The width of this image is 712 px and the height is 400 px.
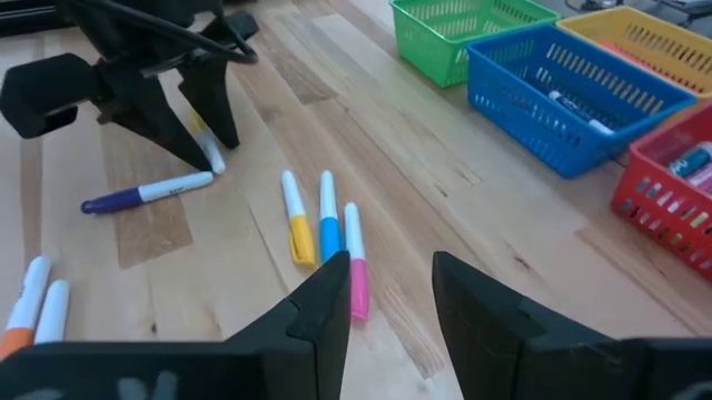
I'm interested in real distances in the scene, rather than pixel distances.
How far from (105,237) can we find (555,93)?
0.40 m

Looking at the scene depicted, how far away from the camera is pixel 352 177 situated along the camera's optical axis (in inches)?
11.51

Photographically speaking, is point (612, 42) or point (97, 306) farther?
point (612, 42)

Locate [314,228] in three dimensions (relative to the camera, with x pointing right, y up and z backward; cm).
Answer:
(-3.1, -1.9, -25.7)

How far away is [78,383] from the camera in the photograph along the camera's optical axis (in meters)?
0.04

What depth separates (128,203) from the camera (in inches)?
10.16

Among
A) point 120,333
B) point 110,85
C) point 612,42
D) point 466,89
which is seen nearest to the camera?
point 120,333

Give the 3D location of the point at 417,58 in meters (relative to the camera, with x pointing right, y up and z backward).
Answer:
(0.066, 0.158, -0.396)

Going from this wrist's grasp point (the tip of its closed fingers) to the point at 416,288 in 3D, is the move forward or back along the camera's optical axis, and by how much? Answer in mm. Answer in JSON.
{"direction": "forward", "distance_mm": 119}

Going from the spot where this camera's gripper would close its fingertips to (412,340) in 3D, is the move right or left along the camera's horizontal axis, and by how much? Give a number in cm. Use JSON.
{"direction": "right", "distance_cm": 2.1}

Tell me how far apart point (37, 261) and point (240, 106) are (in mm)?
203

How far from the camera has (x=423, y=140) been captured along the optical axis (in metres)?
0.33

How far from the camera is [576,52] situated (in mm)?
346

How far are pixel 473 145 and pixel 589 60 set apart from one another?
142 millimetres

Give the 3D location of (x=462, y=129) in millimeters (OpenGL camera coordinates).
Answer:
(98, 68, -338)

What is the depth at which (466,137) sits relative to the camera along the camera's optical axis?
33.1 cm

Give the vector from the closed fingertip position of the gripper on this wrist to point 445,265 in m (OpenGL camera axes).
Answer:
(0.012, 0.002, 0.015)

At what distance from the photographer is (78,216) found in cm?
25.7

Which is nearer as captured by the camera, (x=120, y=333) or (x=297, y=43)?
(x=120, y=333)

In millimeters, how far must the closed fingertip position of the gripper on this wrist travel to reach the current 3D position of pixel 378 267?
131

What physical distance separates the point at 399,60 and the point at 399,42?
0.02 m

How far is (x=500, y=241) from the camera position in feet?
0.84

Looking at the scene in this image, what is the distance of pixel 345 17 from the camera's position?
497 millimetres

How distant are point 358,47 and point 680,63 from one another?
1.119 feet

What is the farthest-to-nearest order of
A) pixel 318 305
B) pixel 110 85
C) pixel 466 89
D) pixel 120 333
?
pixel 466 89, pixel 110 85, pixel 120 333, pixel 318 305

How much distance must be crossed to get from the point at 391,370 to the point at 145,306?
15.0cm

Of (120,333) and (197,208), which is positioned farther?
(197,208)
